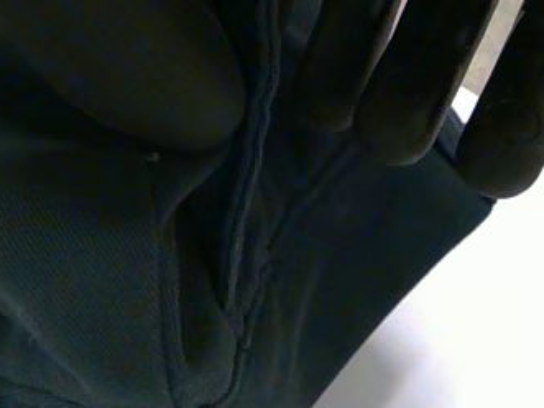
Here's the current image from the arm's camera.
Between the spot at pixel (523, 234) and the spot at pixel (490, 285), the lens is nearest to the spot at pixel (490, 285).
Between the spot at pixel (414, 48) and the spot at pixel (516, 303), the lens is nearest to the spot at pixel (414, 48).
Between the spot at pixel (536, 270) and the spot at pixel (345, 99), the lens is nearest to the spot at pixel (345, 99).
